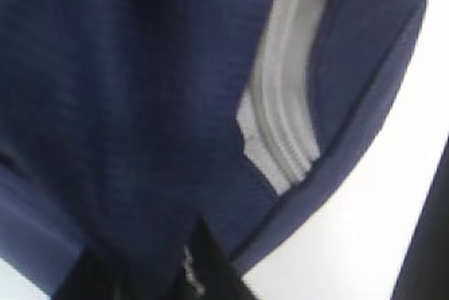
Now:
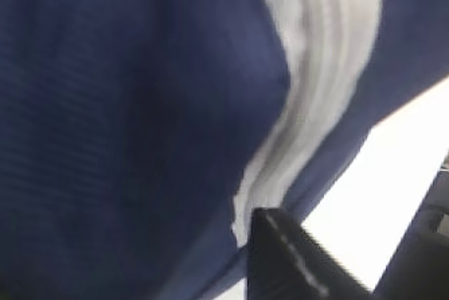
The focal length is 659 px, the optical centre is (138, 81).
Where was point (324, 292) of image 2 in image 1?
on the gripper
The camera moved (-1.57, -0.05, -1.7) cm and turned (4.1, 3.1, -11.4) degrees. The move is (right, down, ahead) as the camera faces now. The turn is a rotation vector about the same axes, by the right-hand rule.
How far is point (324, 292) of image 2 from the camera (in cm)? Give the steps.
In image 1: it moves with the camera, so can't triangulate
Depth by eye ≈ 8.7 cm
